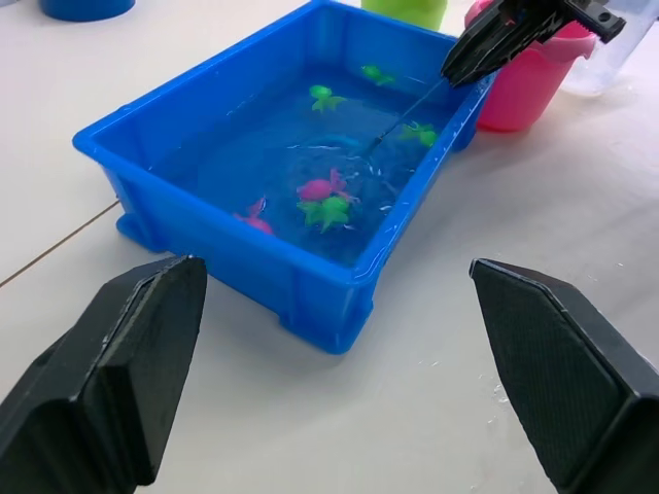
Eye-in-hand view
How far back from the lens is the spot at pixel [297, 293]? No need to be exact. About 213 mm.
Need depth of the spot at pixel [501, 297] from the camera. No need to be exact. 85 mm from the camera.
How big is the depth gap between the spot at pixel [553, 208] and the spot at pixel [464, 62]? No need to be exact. My estimate is 59 mm.
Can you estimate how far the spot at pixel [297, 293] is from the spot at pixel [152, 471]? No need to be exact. The distance is about 147 mm.
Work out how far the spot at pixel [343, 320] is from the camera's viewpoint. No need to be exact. The spot at pixel [343, 320] sits about 216 mm away.
